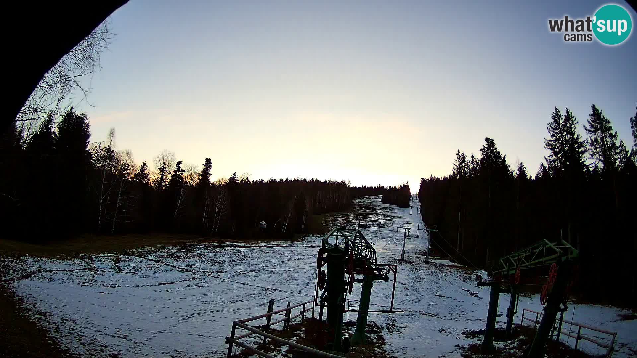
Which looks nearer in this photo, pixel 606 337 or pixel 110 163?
pixel 606 337

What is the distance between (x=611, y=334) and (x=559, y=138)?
94.4ft

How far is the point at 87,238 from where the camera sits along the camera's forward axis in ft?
145

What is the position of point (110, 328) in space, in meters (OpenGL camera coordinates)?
(-9.99, -7.19, -15.59)

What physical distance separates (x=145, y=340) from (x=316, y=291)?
8.19 meters

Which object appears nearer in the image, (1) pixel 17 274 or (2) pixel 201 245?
(1) pixel 17 274

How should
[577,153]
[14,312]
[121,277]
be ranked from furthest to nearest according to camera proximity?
[577,153] > [121,277] > [14,312]

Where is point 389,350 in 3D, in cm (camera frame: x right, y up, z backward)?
(391, -944, -1778)

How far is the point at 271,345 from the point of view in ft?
51.4

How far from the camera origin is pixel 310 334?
16875mm

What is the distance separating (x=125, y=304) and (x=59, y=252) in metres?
18.8

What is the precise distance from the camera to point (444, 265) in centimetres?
4672

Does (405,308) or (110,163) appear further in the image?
(110,163)

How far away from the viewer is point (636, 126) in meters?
26.8

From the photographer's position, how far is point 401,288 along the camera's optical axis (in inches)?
1312

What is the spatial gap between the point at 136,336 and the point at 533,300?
30980 mm

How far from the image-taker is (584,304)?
26.6 metres

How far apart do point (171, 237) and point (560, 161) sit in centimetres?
5667

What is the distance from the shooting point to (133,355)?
1302 centimetres

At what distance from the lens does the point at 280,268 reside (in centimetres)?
3897

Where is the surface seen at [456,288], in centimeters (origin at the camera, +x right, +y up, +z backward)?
(1461, -1156, -3425)

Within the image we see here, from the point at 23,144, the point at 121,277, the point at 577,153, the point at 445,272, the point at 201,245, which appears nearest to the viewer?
the point at 23,144

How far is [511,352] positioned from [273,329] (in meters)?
12.8
